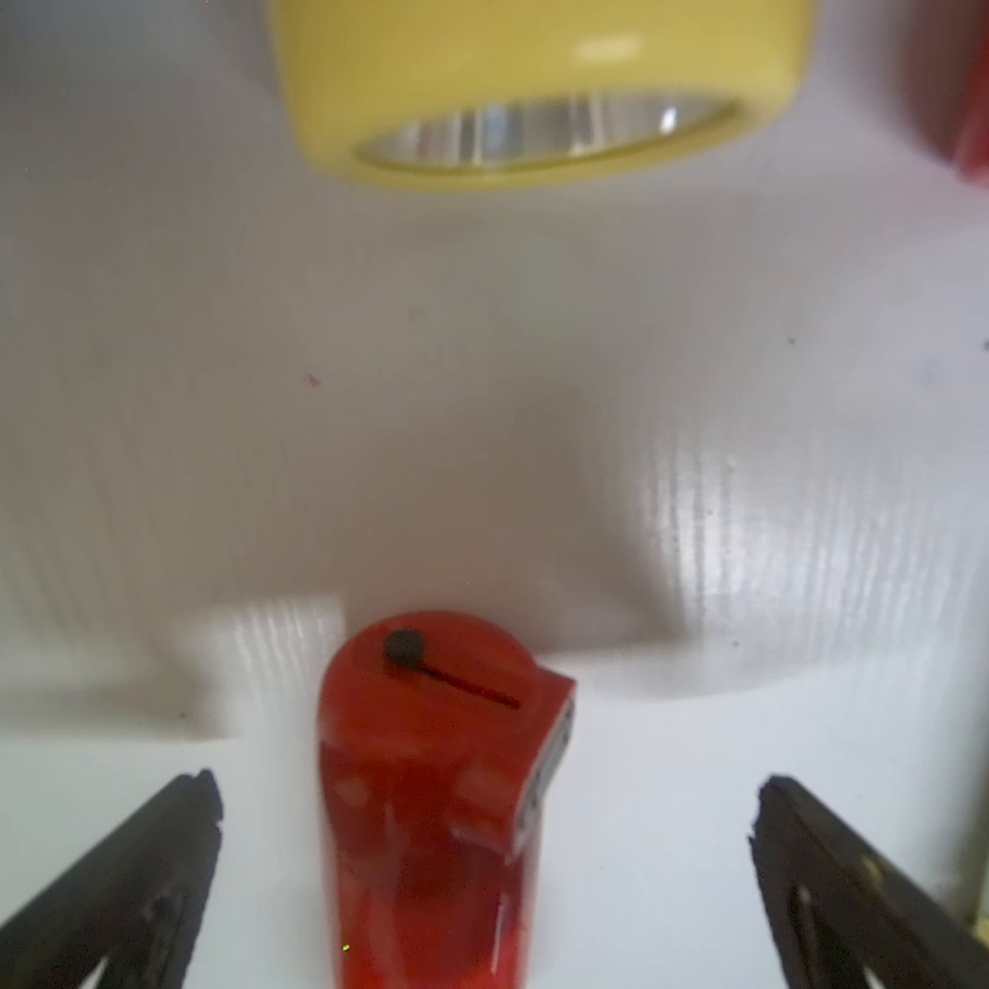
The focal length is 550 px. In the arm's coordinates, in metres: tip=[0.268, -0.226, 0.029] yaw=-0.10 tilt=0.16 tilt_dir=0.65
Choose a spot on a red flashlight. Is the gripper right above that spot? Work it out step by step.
Red flashlight: at (441, 709)
Where the gripper would land: (487, 806)
Gap right in the picture ≈ -0.007 m
Gap up in the picture ≈ 0.022 m
Picture right, in the arm's axes = (cos(yaw), sin(yaw)) = (cos(-0.10), sin(-0.10)) = (0.995, -0.100)
Picture up, in the arm's axes = (-sin(yaw), cos(yaw)) = (0.100, 0.995)
Move = gap right · picture right + gap up · picture up = -0.007 · (0.995, -0.100) + 0.022 · (0.100, 0.995) = (-0.005, 0.023) m
Goal = tip + move = (0.268, -0.226) + (-0.005, 0.023) = (0.263, -0.203) m
Distance to move = √((-0.005)² + 0.023²) = 0.024 m
Lined up (within 0.02 m)? 0.024 ≥ 0.02, so no
